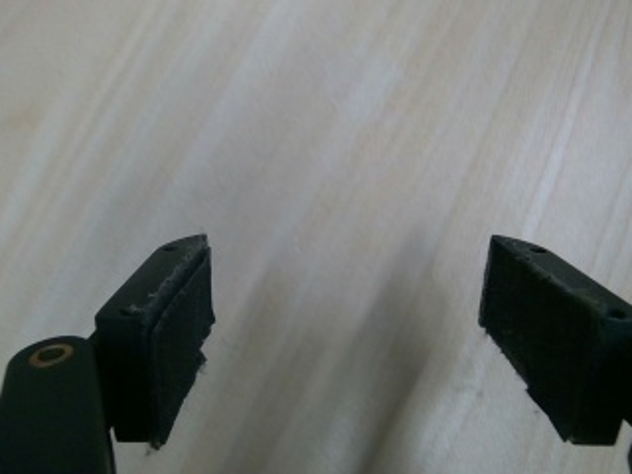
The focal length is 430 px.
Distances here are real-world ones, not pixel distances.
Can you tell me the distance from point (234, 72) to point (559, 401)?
126mm

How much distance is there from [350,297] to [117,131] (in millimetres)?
90

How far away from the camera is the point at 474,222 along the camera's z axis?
133mm

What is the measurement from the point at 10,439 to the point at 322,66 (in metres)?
0.128

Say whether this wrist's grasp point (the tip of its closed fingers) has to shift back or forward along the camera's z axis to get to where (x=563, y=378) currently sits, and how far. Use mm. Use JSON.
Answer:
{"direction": "back", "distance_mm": 39}

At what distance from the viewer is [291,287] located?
0.127m

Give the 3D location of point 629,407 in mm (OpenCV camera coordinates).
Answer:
(49, 27, 67)

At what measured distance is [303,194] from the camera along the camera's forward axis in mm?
133

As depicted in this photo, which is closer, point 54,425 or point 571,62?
point 54,425

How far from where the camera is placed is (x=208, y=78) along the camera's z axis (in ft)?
0.456

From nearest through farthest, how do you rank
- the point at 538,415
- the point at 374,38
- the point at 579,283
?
the point at 579,283
the point at 538,415
the point at 374,38

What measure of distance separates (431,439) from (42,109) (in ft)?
0.514

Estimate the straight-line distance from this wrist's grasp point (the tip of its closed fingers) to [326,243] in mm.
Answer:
19

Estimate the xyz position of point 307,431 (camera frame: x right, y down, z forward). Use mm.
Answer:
(-3, 55, 120)

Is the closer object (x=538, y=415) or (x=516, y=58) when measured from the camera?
(x=538, y=415)

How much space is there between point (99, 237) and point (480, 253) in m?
0.116

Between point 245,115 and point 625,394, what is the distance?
0.118 meters

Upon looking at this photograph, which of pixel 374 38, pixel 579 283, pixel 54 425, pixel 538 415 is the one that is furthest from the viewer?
pixel 374 38

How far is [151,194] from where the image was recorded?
0.131 m

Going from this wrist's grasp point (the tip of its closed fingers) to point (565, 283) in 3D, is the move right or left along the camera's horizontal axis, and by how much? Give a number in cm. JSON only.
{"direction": "right", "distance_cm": 3.5}

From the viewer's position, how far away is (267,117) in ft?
0.450

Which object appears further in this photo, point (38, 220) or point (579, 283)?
point (38, 220)

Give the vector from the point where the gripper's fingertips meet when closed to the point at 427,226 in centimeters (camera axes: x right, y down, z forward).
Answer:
(2.6, -1.0, 1.9)

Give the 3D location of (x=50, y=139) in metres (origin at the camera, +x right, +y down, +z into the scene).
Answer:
(-0.085, -0.031, 0.134)

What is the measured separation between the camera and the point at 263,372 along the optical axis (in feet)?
0.402

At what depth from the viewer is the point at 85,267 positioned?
4.99 inches

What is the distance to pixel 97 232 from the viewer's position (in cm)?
12.9
